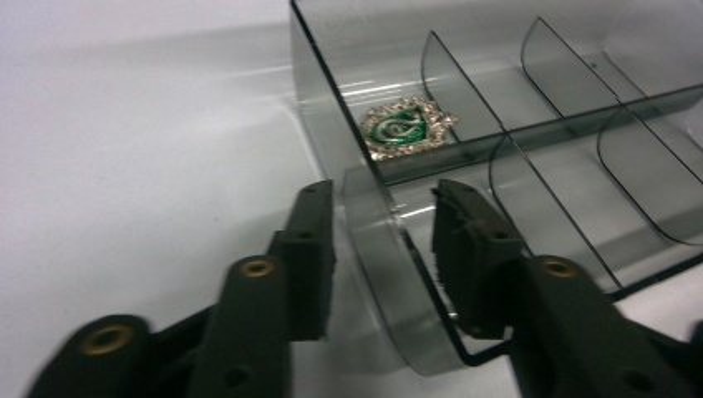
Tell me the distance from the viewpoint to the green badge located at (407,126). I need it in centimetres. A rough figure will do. About 14 cm
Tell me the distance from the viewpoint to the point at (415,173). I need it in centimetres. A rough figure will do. About 13 cm
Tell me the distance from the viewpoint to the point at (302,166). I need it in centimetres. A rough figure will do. About 14 cm
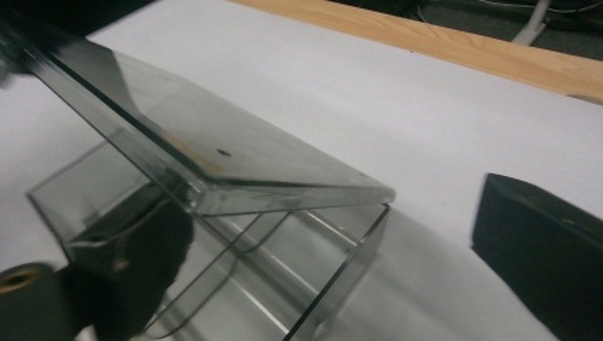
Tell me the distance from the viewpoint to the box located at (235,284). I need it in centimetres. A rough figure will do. About 18 cm
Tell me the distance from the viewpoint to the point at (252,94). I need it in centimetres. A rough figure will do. About 30 cm
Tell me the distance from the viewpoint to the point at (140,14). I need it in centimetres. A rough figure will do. About 45 cm
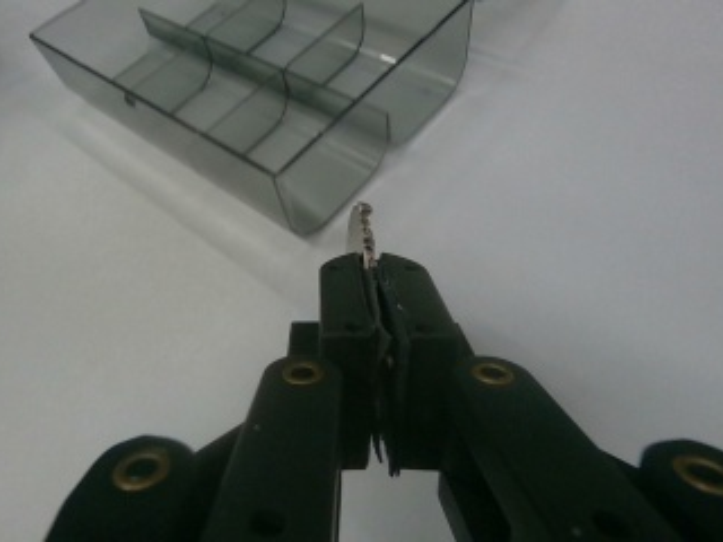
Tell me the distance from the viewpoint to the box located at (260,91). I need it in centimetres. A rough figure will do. About 26 cm
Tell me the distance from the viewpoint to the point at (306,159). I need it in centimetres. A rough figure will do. About 17 cm
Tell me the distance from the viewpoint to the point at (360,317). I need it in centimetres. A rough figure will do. About 8 cm
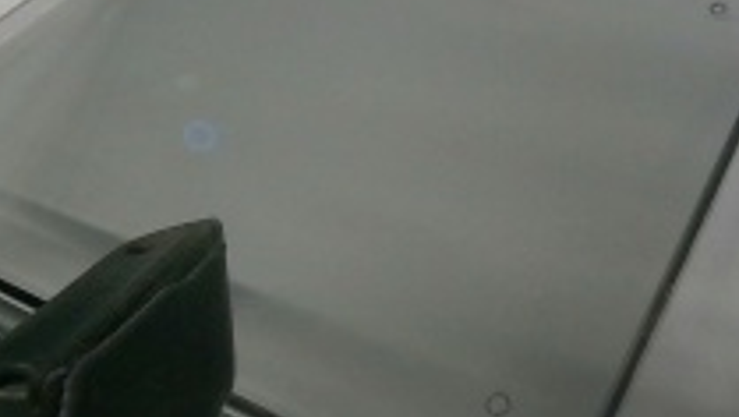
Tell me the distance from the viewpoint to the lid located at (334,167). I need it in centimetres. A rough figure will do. About 17 cm
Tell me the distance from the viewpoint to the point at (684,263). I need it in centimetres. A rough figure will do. About 13 cm
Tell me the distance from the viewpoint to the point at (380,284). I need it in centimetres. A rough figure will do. About 15 cm
